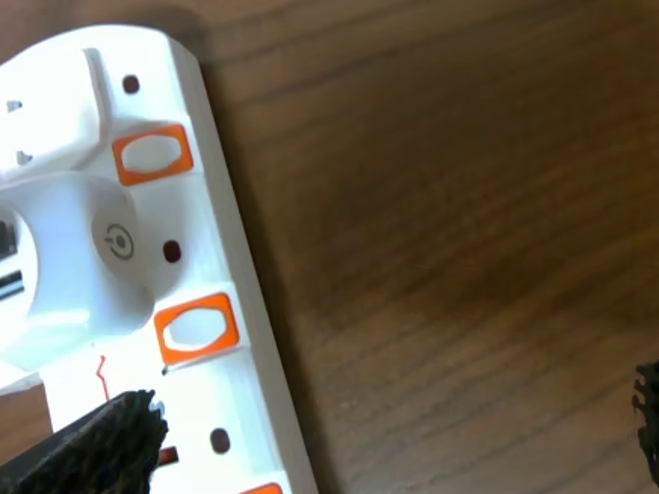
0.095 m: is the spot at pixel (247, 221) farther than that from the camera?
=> Yes.
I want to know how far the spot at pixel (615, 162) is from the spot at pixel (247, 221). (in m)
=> About 0.116 m.
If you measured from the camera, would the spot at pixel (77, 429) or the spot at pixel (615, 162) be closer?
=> The spot at pixel (77, 429).
